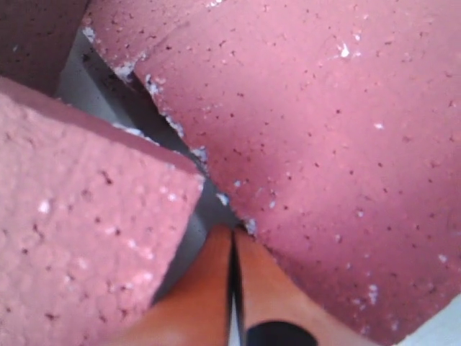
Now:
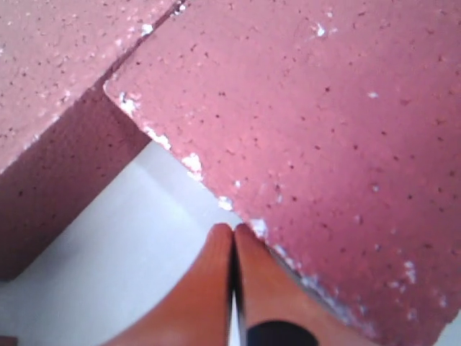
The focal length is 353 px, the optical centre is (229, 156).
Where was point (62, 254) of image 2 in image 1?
hidden
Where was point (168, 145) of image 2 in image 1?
moved
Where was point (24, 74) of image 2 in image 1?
out of view
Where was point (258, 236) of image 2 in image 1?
moved
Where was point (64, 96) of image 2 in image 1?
out of view
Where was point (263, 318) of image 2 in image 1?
on the gripper
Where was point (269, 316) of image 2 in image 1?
on the gripper
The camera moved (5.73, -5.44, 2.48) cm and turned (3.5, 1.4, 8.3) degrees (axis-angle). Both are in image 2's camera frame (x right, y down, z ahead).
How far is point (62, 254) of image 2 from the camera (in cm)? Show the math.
Match in image 1: hidden, so can't triangulate
Depth by eye: about 15.4 cm
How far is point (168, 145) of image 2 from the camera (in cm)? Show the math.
Match in image 1: it moved, so can't triangulate
Depth by eye: about 11.0 cm
